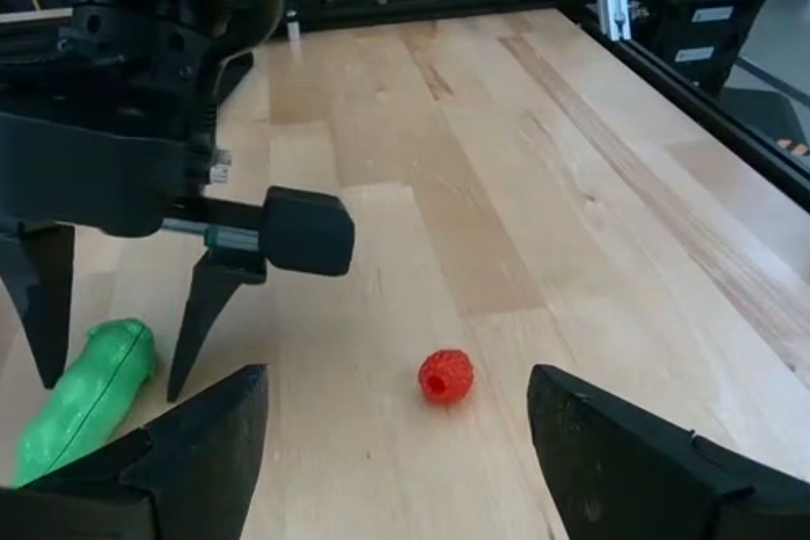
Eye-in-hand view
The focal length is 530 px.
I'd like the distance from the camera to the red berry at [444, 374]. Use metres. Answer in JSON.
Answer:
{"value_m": 0.229}
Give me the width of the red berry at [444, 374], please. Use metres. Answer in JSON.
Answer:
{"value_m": 0.023}
